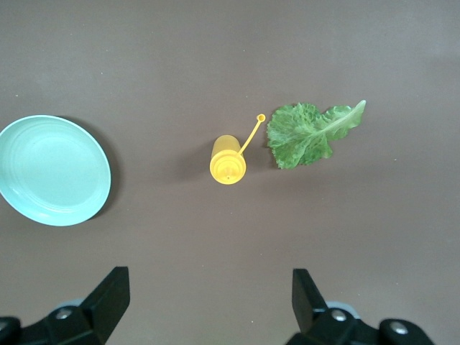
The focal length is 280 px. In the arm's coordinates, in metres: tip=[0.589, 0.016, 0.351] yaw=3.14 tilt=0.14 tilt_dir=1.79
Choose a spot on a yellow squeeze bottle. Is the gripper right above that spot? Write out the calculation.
Yellow squeeze bottle: at (227, 167)
Spot straight below the gripper: (217, 181)
Gap right in the picture ≈ 0.014 m
Gap up in the picture ≈ 0.019 m
Picture right, in the arm's axes = (cos(yaw), sin(yaw)) = (cos(3.14), sin(3.14)) = (-1.000, 0.002)
Picture up, in the arm's axes = (-sin(yaw), cos(yaw)) = (-0.002, -1.000)
Move = gap right · picture right + gap up · picture up = 0.014 · (-1.000, 0.002) + 0.019 · (-0.002, -1.000) = (-0.014, -0.019) m
Target = tip + move = (0.589, 0.016) + (-0.014, -0.019) = (0.575, -0.003) m
Distance to move = √((-0.014)² + (-0.019)²) = 0.024 m
Lined up (within 0.02 m)? 0.024 ≥ 0.02, so no
